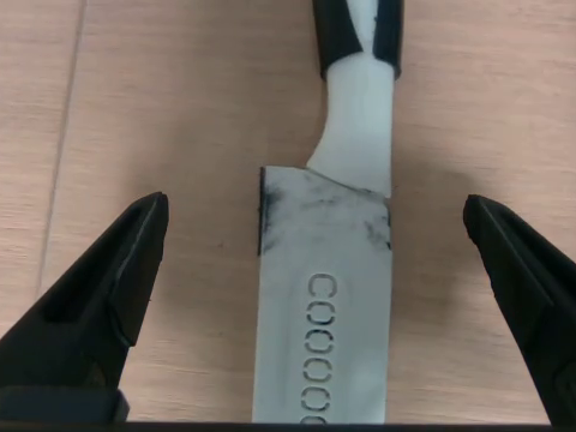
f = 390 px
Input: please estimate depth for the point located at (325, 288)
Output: 12.6 cm
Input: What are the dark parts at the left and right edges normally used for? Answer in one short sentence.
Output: They are used to grip and hold objects.
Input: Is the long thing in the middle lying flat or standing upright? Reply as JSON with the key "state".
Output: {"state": "lying flat"}
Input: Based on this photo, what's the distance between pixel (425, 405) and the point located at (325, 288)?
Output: 6.2 cm
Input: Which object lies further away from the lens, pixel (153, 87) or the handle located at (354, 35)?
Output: pixel (153, 87)
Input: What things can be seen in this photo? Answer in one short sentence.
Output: A long pale grey and black object lies on a wood-grain surface between two black gripper fingers.
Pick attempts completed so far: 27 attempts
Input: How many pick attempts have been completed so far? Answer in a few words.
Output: 27 attempts
